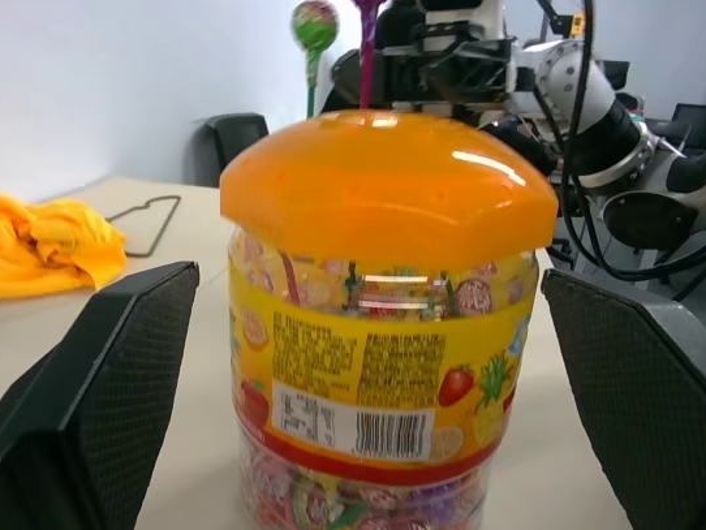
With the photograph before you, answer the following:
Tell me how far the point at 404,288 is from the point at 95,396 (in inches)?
4.45

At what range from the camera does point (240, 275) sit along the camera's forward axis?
0.185 m

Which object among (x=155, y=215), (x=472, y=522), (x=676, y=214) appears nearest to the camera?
(x=472, y=522)

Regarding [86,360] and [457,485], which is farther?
[457,485]

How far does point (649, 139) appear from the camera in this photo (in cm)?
39.1

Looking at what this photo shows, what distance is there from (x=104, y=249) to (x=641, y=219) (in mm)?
495

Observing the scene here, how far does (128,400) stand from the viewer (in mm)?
68

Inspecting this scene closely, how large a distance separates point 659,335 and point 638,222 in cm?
38.4

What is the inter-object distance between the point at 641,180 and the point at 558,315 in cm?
35.5

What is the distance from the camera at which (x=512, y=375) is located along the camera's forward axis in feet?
0.653

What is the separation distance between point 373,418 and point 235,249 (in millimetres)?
79

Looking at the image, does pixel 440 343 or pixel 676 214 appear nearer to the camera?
pixel 440 343

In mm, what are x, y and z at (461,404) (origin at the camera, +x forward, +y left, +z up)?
(177, -37, -47)

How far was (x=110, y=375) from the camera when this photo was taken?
63 mm

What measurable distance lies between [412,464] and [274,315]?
70 mm

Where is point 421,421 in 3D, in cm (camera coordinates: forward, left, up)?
(17.3, -2.2, -5.2)

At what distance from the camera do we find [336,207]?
0.161 metres

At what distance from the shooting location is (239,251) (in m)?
0.188

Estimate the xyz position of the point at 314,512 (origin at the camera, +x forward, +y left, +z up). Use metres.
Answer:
(0.202, 0.015, -0.096)

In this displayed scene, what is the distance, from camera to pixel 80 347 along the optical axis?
0.210ft

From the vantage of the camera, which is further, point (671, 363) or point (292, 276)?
point (292, 276)

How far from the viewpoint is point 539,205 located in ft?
0.567

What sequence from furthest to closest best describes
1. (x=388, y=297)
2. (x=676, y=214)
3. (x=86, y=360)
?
(x=676, y=214) → (x=388, y=297) → (x=86, y=360)
